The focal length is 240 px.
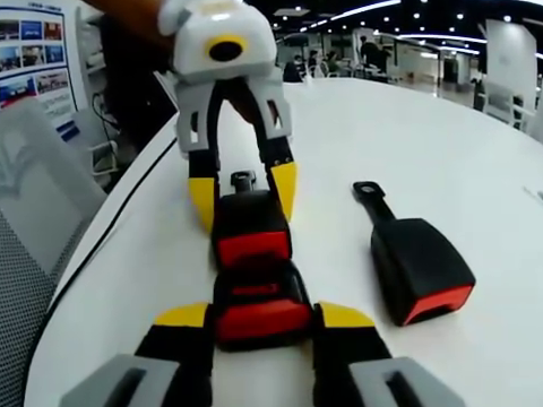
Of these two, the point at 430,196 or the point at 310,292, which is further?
the point at 430,196

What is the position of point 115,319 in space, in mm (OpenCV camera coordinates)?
(-104, 80, 123)

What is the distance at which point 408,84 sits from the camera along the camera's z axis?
437.2 centimetres

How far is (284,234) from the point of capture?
0.485ft

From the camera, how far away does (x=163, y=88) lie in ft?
2.826

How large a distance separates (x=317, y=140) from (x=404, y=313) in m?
0.310

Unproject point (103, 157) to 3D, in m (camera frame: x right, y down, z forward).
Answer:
(-1.282, -0.353, 1.481)

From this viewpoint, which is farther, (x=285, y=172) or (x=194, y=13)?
(x=285, y=172)

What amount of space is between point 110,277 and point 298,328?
151mm

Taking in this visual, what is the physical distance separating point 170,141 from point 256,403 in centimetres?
46.5

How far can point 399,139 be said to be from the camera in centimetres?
36.3

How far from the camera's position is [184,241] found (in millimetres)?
190

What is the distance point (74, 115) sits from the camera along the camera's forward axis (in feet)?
4.409

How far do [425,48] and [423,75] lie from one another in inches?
29.80

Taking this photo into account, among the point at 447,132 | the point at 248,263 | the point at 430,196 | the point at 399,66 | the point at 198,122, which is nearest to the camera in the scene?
the point at 248,263

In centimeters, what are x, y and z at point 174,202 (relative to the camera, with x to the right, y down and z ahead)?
(-10.4, 0.0, 24.3)

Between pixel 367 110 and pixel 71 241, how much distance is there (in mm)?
660

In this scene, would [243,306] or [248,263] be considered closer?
[243,306]

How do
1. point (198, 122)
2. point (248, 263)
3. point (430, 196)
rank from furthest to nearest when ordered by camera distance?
point (430, 196), point (198, 122), point (248, 263)

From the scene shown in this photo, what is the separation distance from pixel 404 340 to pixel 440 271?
0.142ft

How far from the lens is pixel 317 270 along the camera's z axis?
0.156 metres

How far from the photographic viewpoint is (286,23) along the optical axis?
4.825 metres

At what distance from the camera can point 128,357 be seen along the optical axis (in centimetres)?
5.3
